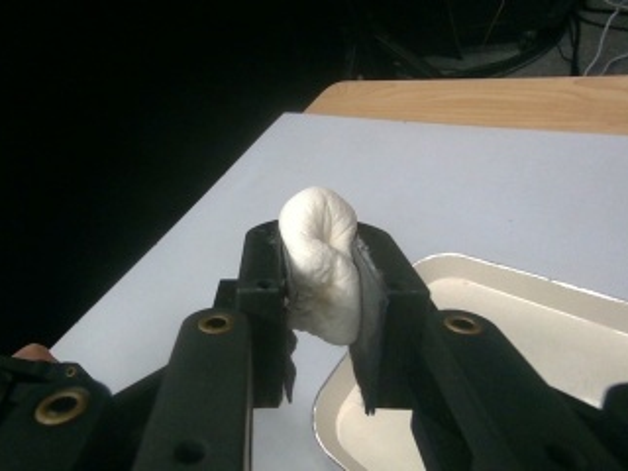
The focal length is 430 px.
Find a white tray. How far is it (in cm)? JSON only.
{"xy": [595, 340], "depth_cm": 22.1}
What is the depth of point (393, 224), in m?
0.350
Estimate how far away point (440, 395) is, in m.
0.071
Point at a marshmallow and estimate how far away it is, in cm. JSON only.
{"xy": [316, 216], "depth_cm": 11.5}
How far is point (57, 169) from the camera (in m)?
0.866
